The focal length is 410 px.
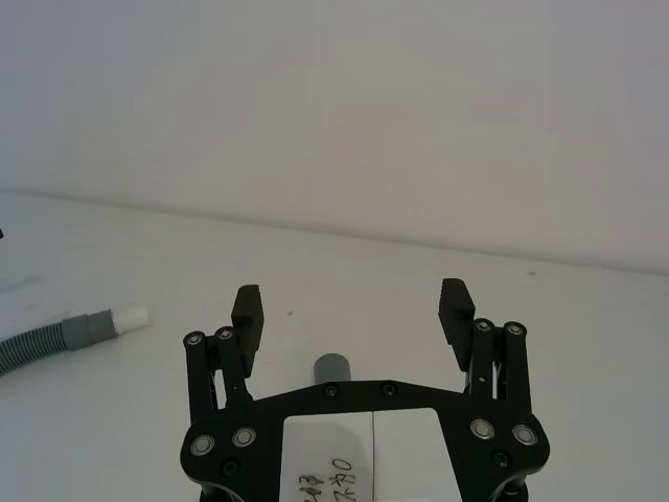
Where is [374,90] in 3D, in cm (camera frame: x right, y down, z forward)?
(3.8, -15.9, 40.6)

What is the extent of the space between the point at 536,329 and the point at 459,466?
0.324 metres

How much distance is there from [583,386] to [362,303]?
0.199 meters

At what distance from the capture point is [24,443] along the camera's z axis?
10.64 inches

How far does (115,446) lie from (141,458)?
0.072ft

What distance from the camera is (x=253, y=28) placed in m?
0.394

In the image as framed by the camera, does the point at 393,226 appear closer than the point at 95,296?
No

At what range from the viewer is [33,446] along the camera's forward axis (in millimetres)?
269

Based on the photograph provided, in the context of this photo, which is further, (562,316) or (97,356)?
(562,316)

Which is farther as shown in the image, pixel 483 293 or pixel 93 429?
pixel 483 293

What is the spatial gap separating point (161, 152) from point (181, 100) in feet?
0.238

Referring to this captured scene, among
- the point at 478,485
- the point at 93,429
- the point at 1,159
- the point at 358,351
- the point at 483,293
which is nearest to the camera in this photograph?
the point at 478,485

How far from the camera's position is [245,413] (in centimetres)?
11.4

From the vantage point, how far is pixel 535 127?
1.311 ft

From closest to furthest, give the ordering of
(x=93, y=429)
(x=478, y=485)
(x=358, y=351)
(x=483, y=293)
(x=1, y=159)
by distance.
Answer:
(x=478, y=485) → (x=93, y=429) → (x=358, y=351) → (x=483, y=293) → (x=1, y=159)

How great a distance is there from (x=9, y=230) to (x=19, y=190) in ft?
0.344

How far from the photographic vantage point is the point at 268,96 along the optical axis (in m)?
0.429

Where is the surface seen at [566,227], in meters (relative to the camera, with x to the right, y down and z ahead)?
(0.255, -0.026, 0.453)

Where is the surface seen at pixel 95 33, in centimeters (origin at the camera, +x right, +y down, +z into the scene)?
(-24.9, -22.5, 42.1)

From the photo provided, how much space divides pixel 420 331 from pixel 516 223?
0.184m

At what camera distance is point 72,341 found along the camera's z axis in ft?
1.063

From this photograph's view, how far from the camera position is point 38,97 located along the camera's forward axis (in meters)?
0.471

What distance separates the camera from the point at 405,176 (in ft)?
1.481
